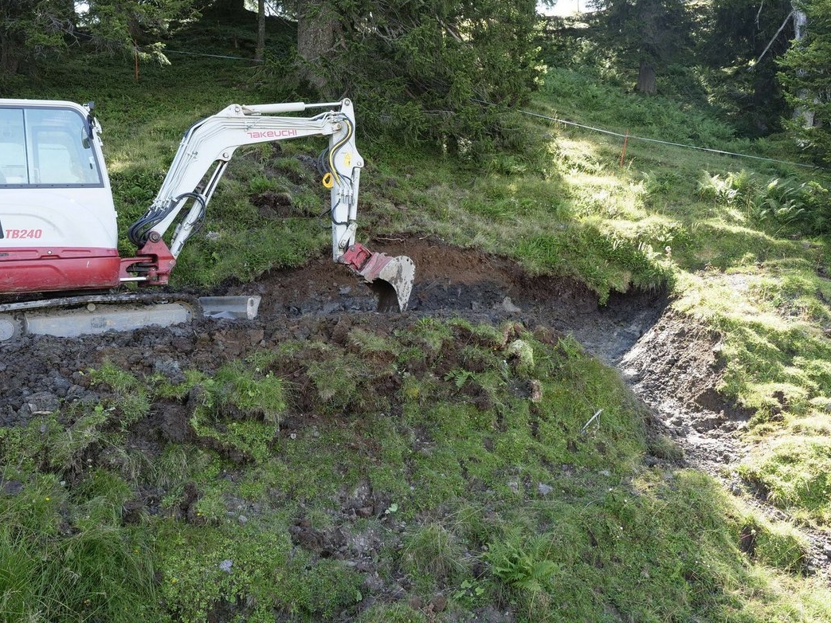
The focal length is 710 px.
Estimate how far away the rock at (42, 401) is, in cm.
548.0
